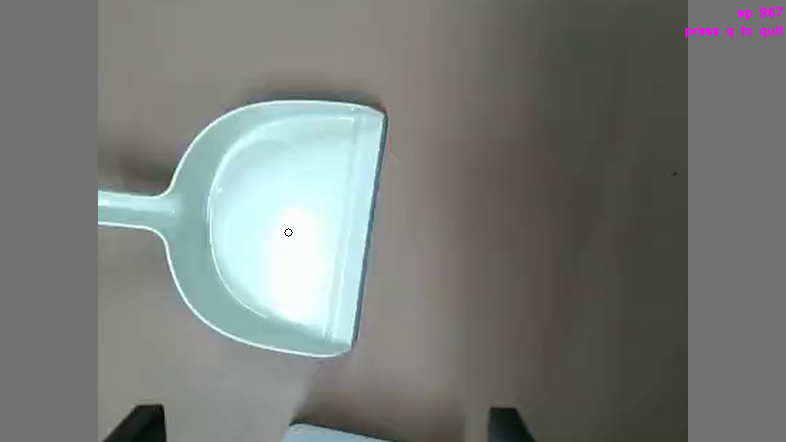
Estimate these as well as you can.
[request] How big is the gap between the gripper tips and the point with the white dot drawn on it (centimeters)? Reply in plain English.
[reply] The straight-line distance between the gripper tips and the point with the white dot drawn on it is 37.3 centimeters.
